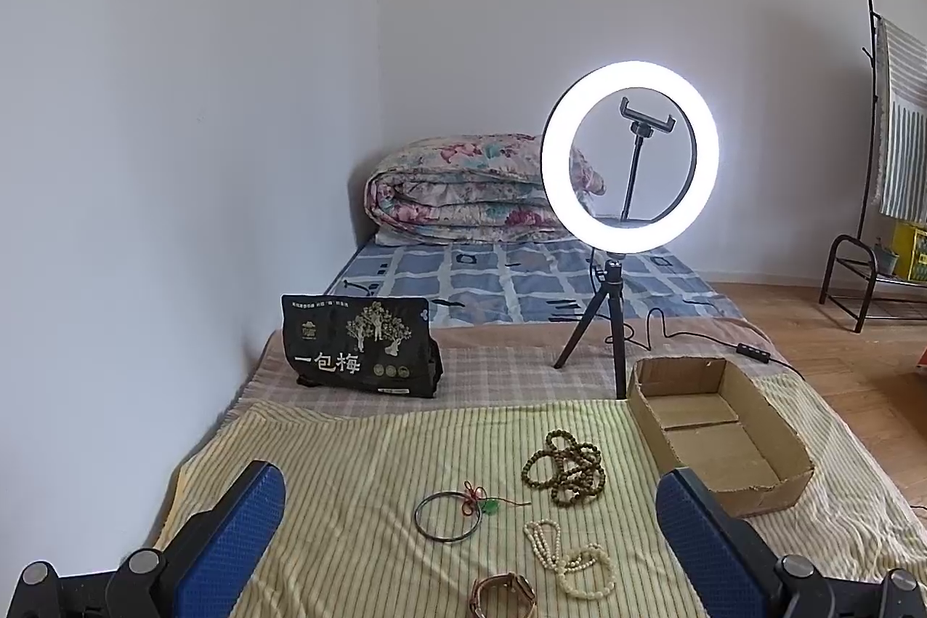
The black printed bag is approximately 143 millimeters in width.
For the empty cardboard box versus the yellow striped cloth, the deeper object is the empty cardboard box.
Between the red knot and the black printed bag, the greater distance from the camera belongs to the black printed bag.
Straight-line distance, the empty cardboard box at (x=719, y=435) to the yellow striped cloth at (x=334, y=573): 505 millimeters.
